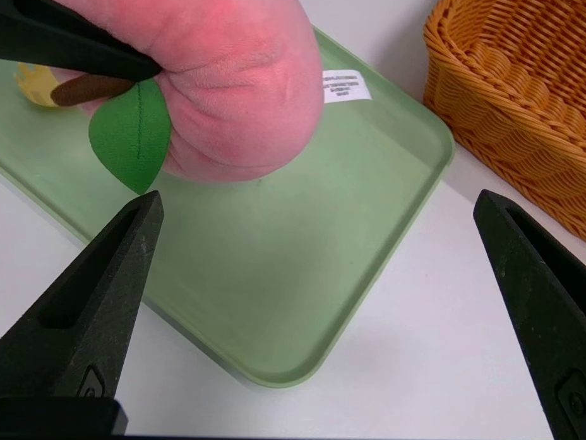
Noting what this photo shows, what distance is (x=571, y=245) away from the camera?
13.93 inches

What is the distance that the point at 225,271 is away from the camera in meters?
0.273

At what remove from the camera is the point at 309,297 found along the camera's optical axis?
11.02 inches

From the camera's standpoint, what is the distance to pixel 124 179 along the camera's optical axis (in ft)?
0.537

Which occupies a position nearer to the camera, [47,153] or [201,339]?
[201,339]

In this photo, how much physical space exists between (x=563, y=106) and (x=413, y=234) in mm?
230

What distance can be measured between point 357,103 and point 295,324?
0.199 m

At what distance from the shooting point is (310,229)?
30.0 cm

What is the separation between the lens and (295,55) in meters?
0.153

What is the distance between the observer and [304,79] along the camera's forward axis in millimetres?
158

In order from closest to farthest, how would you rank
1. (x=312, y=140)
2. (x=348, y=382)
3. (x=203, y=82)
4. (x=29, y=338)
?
(x=29, y=338)
(x=203, y=82)
(x=348, y=382)
(x=312, y=140)

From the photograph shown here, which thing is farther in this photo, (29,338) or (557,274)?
(557,274)

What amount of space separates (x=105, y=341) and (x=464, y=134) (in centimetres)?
34.9

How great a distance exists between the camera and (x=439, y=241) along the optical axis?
0.324 meters

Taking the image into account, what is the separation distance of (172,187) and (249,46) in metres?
0.167

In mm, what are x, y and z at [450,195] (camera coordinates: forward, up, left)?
(345, 20, -131)

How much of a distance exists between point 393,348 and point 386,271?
54mm

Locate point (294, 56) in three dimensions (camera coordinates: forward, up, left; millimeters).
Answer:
(152, 61, 0)

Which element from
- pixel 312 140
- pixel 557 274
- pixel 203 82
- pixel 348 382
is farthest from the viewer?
pixel 312 140

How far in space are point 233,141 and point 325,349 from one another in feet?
0.530

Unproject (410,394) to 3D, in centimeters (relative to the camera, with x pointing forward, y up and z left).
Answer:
(27.1, -11.5, -7.7)

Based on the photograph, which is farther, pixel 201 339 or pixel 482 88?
pixel 482 88

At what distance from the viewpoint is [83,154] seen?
28.1 cm
